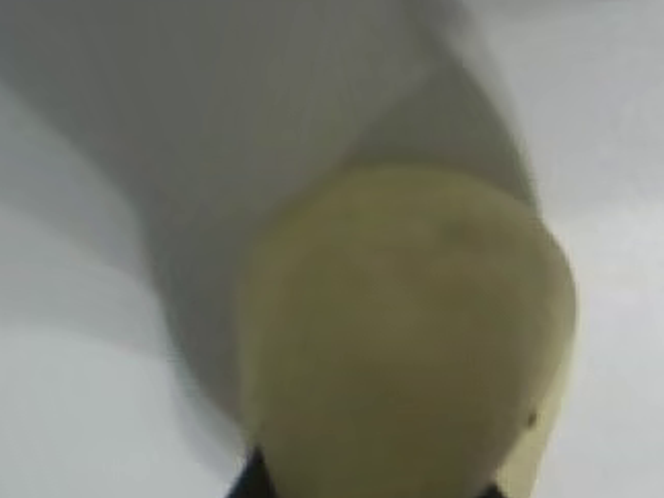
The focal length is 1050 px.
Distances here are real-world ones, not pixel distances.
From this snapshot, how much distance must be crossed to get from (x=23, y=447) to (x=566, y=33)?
96 mm

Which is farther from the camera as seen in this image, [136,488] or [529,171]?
[136,488]

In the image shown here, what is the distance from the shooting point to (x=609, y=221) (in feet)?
0.417

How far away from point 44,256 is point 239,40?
4.0cm

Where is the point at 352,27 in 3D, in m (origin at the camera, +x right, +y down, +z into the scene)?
(0.002, -0.024, 0.115)

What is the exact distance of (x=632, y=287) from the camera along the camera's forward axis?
132mm

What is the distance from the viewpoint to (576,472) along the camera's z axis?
0.151 meters

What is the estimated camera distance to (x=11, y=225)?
0.434 feet

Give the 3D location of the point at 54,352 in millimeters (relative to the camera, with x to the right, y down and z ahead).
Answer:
(-37, 14, 143)

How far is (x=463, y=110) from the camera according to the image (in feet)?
0.393

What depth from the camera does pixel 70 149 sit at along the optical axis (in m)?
0.126

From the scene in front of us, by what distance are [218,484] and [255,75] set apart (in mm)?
66

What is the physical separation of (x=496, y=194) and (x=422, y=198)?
1.0 centimetres

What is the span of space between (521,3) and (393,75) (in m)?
0.016

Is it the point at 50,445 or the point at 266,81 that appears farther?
the point at 50,445

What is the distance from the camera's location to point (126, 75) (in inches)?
4.71

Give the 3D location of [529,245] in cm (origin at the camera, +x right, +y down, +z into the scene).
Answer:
(2.3, 0.0, 12.4)

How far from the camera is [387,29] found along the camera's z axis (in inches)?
4.52

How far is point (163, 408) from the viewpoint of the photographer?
148mm

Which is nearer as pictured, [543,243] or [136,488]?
[543,243]
